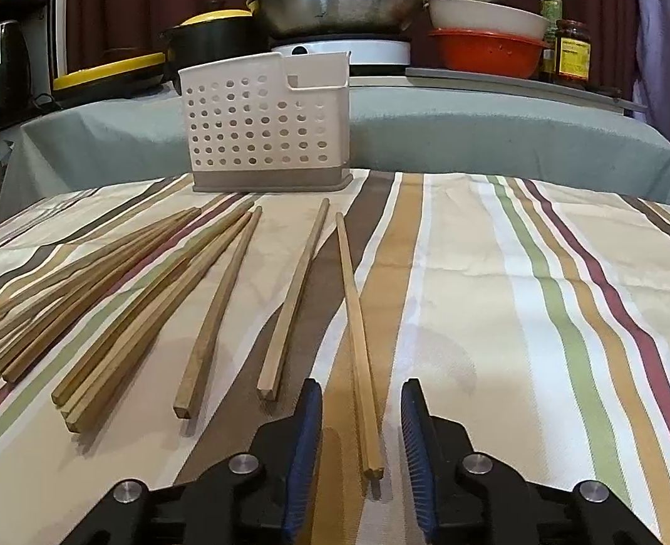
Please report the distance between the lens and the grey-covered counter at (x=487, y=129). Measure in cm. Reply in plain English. The distance from the camera to the grey-covered counter at (x=487, y=129) is 46.7 cm.
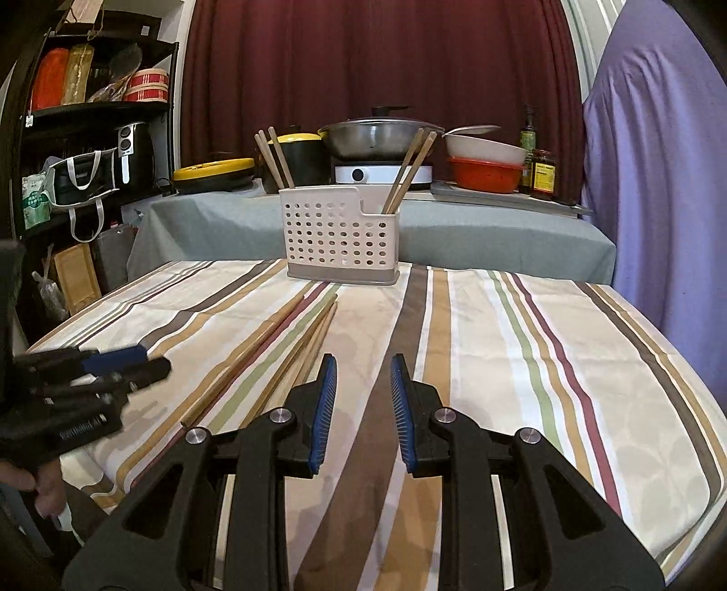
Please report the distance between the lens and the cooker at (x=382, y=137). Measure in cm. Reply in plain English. The distance from the camera to the cooker at (x=382, y=137) is 54.7 cm.
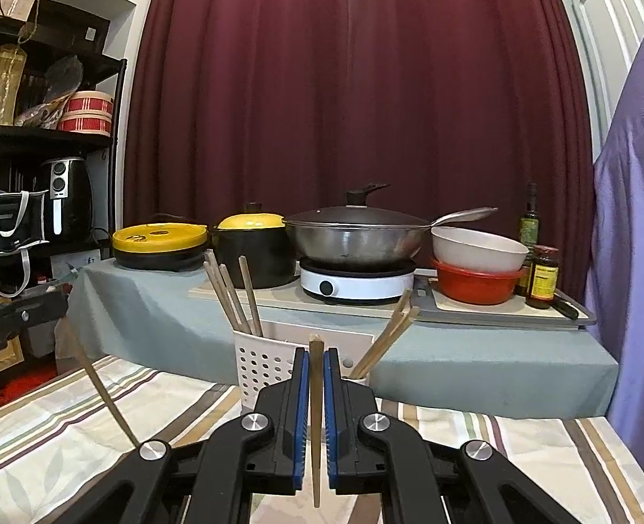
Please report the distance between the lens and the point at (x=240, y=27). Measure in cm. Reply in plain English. The distance from the camera to the point at (x=240, y=27) is 104.1 cm.
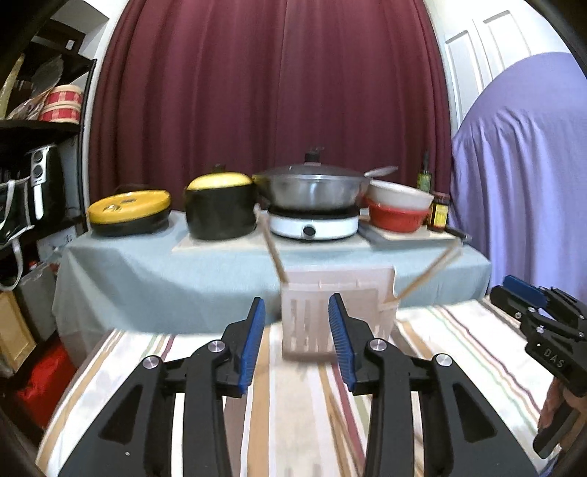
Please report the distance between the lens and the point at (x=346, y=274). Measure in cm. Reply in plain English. The distance from the camera to the point at (x=346, y=274) is 35.4 cm.
